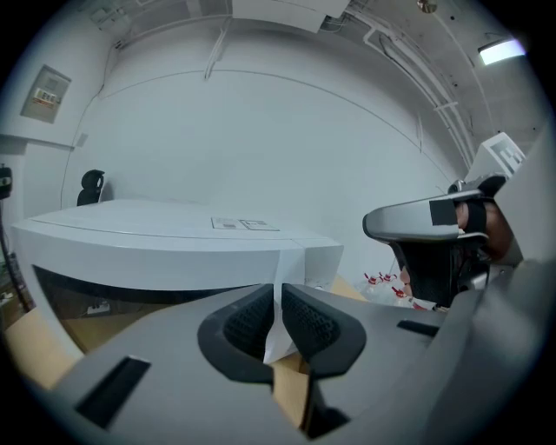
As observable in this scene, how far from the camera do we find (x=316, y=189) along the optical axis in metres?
1.049

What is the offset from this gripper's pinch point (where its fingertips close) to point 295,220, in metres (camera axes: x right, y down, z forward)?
(0.129, -0.044, 0.938)

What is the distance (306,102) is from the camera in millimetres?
935

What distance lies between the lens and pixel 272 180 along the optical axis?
987mm

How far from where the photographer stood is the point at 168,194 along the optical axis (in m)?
0.875

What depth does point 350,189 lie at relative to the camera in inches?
43.26

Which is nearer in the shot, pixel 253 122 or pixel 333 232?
pixel 253 122

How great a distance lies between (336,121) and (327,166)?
1.558 feet

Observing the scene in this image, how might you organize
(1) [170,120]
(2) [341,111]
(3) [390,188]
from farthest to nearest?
1. (3) [390,188]
2. (2) [341,111]
3. (1) [170,120]

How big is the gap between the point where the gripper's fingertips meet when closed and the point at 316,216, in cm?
101.9

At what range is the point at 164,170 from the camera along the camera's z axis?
84.3 centimetres

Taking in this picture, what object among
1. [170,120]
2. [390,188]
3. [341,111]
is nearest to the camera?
[170,120]

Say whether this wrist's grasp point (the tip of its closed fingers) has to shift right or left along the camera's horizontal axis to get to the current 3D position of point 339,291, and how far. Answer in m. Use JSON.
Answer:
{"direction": "right", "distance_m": 0.243}

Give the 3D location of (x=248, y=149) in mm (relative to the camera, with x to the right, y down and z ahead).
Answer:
(-227, -530, 930)

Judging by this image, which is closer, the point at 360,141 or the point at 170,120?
the point at 170,120

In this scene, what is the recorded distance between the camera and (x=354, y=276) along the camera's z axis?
1230 mm

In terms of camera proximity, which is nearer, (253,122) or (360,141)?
(253,122)

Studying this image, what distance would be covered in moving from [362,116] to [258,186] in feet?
4.310

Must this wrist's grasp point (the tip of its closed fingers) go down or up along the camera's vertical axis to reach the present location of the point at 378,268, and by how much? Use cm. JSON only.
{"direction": "down", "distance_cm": 53.4}

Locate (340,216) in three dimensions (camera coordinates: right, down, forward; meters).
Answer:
(0.557, -0.020, 1.115)

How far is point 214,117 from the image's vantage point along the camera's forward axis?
33.30 inches

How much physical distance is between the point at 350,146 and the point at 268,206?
0.942 m

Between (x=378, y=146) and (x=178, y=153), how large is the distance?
1.887 metres

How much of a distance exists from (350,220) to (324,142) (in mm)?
738

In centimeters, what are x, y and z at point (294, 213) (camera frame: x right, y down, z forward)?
(12.3, -4.6, 104.5)

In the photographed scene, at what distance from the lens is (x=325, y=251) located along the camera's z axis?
16.3 centimetres

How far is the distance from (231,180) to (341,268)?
127.3 centimetres
